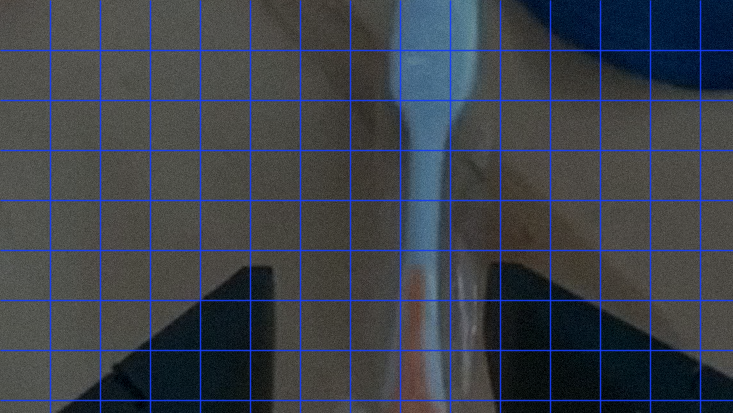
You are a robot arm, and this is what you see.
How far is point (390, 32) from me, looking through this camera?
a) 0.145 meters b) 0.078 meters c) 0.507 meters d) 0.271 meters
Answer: a)
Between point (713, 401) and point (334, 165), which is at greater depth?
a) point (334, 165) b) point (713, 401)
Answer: a)
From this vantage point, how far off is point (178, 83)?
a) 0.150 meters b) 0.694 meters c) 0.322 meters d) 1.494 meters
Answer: a)
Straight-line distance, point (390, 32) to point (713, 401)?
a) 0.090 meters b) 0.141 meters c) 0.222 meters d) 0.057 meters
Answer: a)
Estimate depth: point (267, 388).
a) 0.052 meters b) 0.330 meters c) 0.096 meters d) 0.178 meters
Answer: c)
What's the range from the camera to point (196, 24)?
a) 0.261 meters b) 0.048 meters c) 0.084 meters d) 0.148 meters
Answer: d)
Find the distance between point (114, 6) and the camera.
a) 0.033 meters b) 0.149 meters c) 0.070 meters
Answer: b)
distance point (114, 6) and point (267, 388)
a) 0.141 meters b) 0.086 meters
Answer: b)
